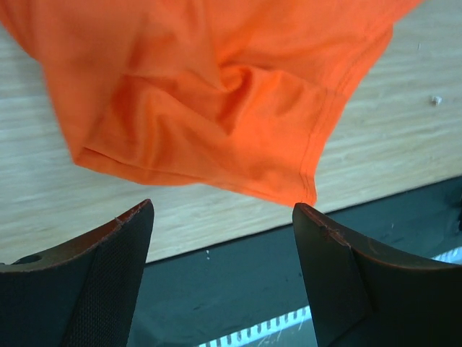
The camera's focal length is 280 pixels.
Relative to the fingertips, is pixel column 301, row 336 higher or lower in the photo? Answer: In the photo, pixel column 301, row 336 appears lower than the fingertips.
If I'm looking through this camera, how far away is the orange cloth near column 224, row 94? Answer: Maybe 7.9 inches.
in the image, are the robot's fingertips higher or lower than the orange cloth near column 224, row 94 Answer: In the image, the robot's fingertips appear lower than the orange cloth near column 224, row 94.
